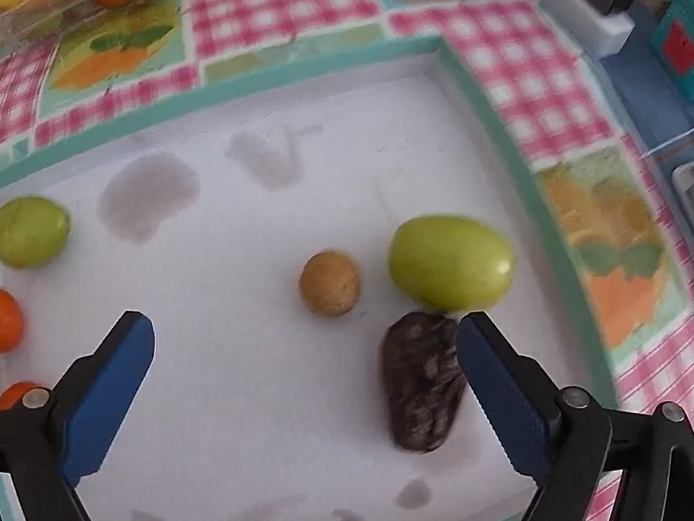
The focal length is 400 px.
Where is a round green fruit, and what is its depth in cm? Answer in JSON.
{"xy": [28, 231], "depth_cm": 15.4}
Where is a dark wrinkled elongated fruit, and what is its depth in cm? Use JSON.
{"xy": [420, 386], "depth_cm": 12.2}
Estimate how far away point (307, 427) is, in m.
0.14
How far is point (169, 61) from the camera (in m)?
0.23
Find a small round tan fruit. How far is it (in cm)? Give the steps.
Location: (330, 283)
Edges: (327, 317), (332, 250)
Size in pixels = √((332 - 327)² + (317 - 250)²) = 67 px
Actual size ≈ 2.6 cm
Distance = focal length × actual size / size in pixels = 400 × 2.6 / 67 = 15.5 cm
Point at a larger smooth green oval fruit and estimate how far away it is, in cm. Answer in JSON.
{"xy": [452, 262], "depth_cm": 13.4}
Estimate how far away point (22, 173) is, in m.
0.18
